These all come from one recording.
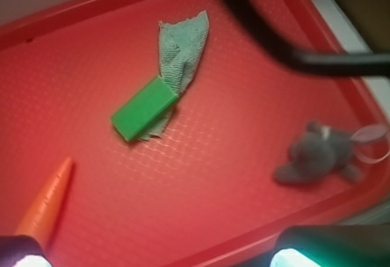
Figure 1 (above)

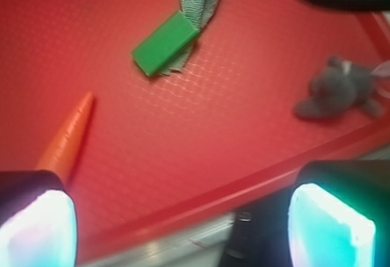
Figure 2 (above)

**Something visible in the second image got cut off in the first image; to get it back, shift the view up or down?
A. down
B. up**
A.

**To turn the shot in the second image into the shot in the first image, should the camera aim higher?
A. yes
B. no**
A.

